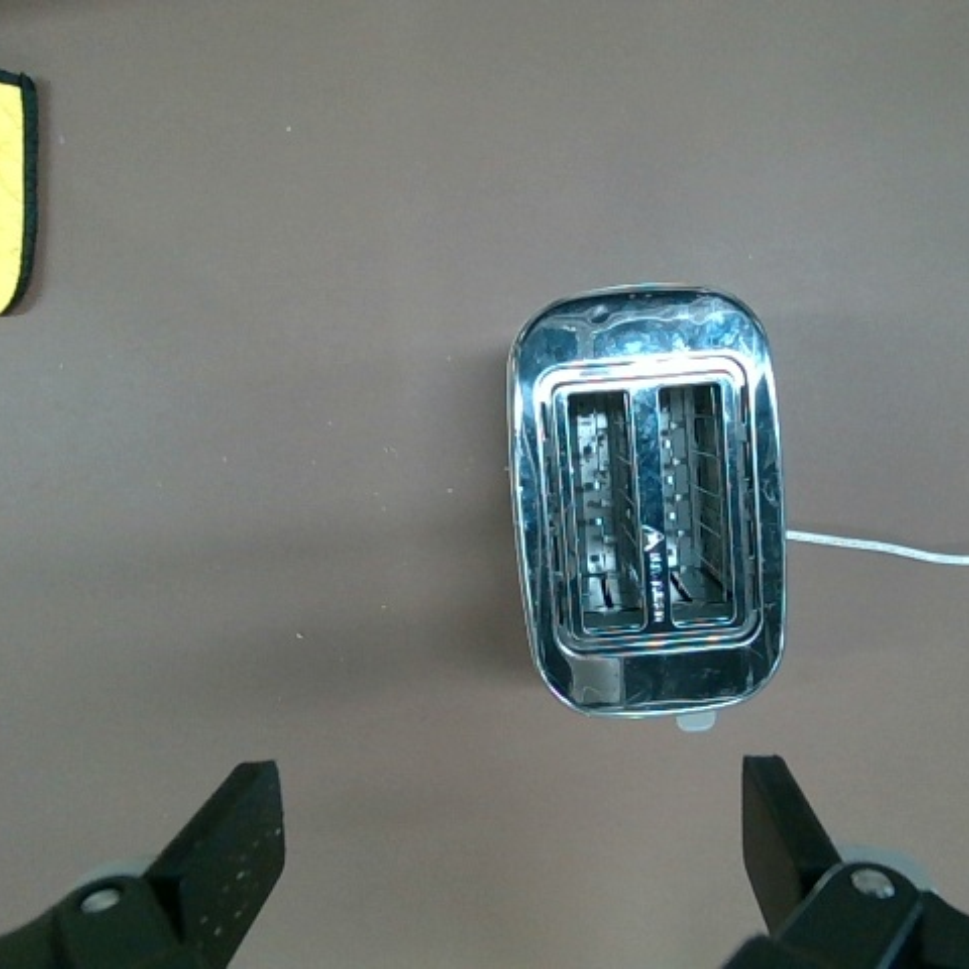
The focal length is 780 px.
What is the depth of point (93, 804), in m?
0.650
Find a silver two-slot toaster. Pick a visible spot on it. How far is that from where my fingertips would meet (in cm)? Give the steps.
Where the fingertips would meet: pixel (512, 772), depth ≈ 16.4 cm
Silver two-slot toaster: pixel (647, 483), depth ≈ 44.3 cm
Ahead = object depth - fingertip depth = 44.3 - 16.4 = 27.9 cm
Right of the fingertips ≈ 5.8 cm
Down from the fingertips ≈ -6.2 cm
Distance = √(ahead² + right² + down²) = √(27.9² + 5.8² + (-6.2)²) = 29.2 cm
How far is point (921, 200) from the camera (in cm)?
60.2
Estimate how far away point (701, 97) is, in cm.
59.5
